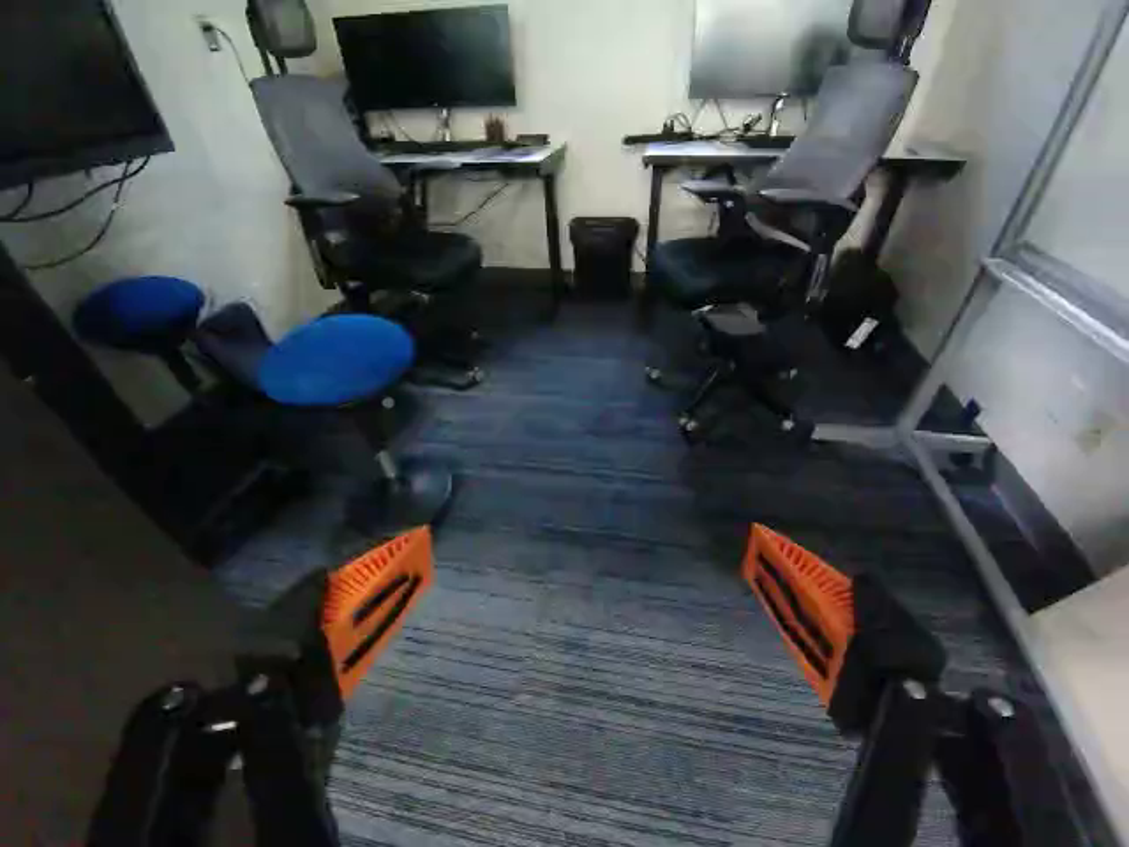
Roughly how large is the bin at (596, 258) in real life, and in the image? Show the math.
Actual span ≈ 31.8 cm
Edge pixels: (574, 258), (632, 258)
Span in the image = 632 - 574 = 58 px
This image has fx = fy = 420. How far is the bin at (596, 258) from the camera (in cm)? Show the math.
Depth = focal length · actual span / span in the image = 420 · 31.8 / 58 = 230.3 cm
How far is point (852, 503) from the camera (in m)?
1.250
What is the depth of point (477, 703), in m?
0.889
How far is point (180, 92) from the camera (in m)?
1.396
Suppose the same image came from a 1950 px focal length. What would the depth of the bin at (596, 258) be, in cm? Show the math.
Depth = focal length · actual span / span in the image = 1950 · 31.8 / 58 = 1069.1 cm
